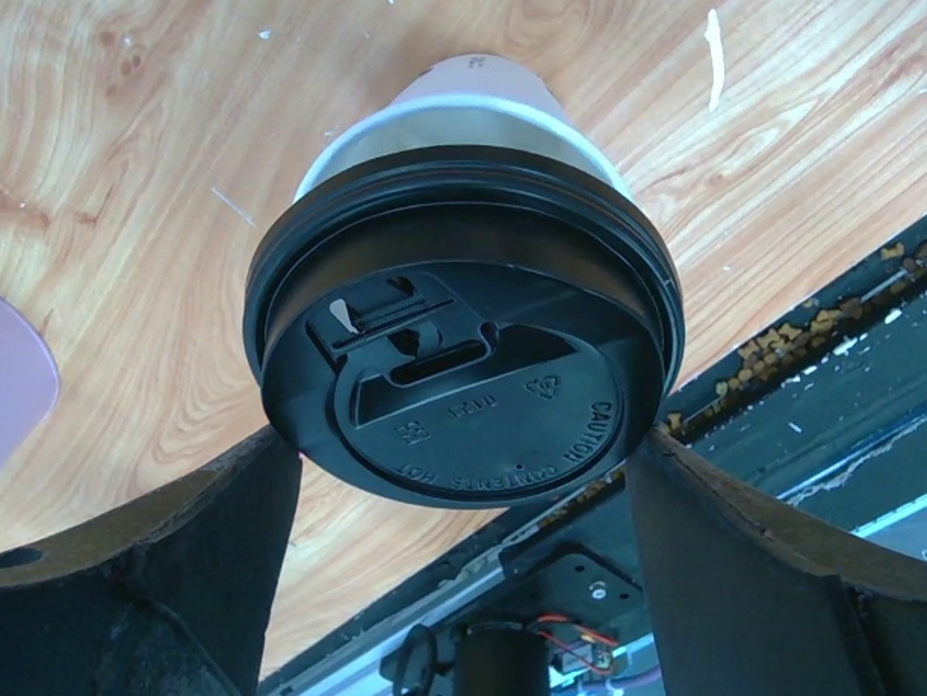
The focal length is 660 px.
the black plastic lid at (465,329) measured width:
8.3 centimetres.
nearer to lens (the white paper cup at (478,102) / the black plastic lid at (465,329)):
The black plastic lid.
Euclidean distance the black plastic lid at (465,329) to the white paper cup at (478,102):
5.6 centimetres.
